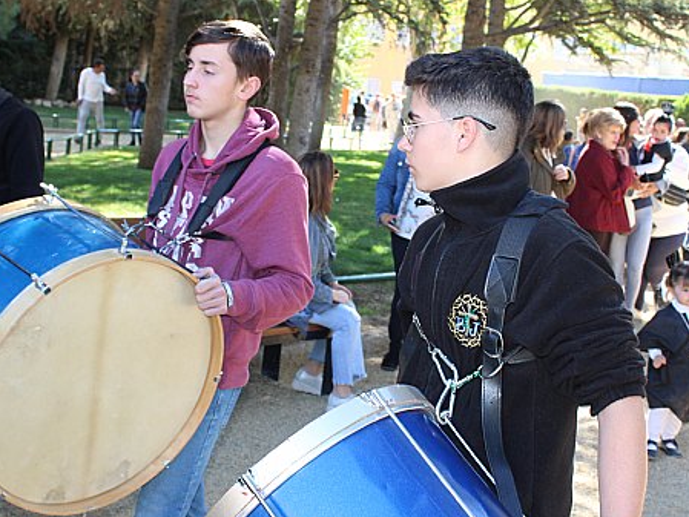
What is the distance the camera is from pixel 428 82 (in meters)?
2.19

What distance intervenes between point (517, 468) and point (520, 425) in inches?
3.8

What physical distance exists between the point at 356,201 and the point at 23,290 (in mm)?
12586

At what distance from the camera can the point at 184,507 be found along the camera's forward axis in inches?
119

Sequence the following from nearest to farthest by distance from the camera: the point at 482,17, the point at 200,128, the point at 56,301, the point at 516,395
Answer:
the point at 516,395
the point at 56,301
the point at 200,128
the point at 482,17

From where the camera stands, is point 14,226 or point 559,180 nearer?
point 14,226

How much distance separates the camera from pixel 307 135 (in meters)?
12.2

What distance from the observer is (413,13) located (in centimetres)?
2005

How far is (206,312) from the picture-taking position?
2.87m

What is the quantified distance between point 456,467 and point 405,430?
0.42ft

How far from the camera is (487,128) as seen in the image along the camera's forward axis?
2.15 m

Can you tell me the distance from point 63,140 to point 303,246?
59.4 feet

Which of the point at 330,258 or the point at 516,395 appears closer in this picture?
the point at 516,395

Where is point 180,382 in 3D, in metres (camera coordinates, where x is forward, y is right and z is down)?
(2.94, -0.50, 0.38)

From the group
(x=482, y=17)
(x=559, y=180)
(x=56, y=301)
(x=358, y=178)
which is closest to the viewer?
(x=56, y=301)

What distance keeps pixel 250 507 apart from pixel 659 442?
16.2 feet

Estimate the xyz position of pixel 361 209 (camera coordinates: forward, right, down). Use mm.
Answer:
(14269, 246, -719)

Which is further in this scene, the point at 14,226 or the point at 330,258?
the point at 330,258

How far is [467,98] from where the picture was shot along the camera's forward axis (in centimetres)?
215

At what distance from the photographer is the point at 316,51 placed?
11.8m

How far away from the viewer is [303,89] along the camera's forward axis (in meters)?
11.9

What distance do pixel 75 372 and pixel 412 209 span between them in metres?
4.70

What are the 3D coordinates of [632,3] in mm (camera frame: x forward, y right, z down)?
(17756, 5226, -4618)
